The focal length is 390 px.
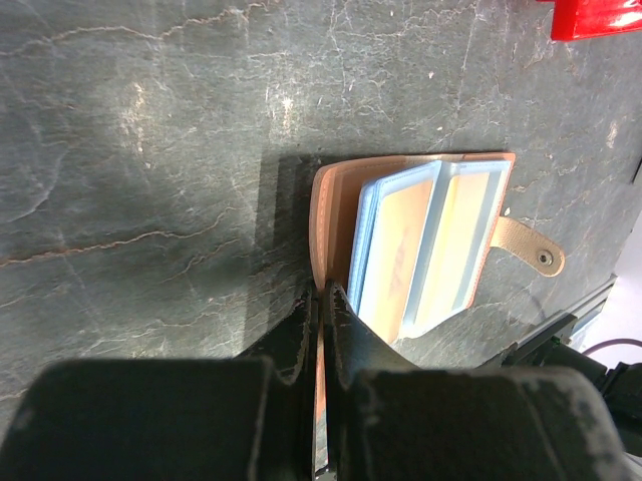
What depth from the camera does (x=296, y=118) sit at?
12.6cm

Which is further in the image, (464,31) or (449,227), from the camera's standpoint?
(449,227)

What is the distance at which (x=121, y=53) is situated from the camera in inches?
3.51

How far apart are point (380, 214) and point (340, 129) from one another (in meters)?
0.03

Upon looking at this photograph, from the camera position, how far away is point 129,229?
10.6 centimetres

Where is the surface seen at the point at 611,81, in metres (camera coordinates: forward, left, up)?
(0.295, -0.216, 0.122)

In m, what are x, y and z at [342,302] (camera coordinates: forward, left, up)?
(0.121, -0.005, -0.019)

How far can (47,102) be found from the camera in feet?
0.28

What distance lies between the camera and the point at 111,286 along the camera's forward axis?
4.26 inches

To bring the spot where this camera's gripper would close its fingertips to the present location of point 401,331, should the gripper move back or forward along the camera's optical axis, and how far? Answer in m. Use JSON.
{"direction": "forward", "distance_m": 0.053}

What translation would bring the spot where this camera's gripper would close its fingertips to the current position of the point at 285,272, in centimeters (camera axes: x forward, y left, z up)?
(0.0, 1.4, 0.8)

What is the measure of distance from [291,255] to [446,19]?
111 mm

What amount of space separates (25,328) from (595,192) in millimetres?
448

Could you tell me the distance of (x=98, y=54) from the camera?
8.7cm

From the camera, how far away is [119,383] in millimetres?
32

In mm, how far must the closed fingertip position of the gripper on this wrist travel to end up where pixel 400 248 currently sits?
42

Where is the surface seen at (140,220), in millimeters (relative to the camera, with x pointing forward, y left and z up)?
(107, 51, 6)

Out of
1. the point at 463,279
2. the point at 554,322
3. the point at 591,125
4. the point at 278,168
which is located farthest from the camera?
the point at 554,322

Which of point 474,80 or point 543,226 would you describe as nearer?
point 474,80

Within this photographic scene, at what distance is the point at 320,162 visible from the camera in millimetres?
140

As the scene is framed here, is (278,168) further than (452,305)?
No

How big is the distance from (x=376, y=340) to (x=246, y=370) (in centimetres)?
6.2

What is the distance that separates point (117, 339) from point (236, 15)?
0.319 ft

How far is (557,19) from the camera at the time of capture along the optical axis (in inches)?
6.23

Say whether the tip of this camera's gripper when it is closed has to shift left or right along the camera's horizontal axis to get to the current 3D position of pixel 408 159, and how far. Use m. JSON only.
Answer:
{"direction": "right", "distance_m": 0.037}

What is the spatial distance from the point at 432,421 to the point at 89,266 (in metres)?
0.10

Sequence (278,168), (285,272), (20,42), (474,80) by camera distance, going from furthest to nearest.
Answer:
(474,80) > (285,272) > (278,168) > (20,42)
